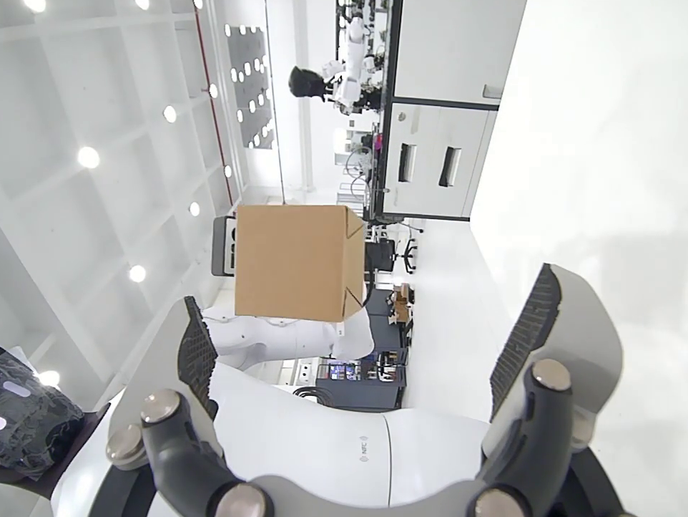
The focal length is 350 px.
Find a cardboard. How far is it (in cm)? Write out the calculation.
Position in the image: (297, 257)
Edge pixels: (300, 205), (300, 319)
Span in the image = 319 - 205 = 114 px
True span ≈ 8.0 cm
Distance from the camera = focal length × true span / span in the image = 350 × 8.0 / 114 = 24.6 cm
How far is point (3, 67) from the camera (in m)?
3.07
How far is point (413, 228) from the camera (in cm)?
460.0
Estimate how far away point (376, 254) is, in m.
4.60
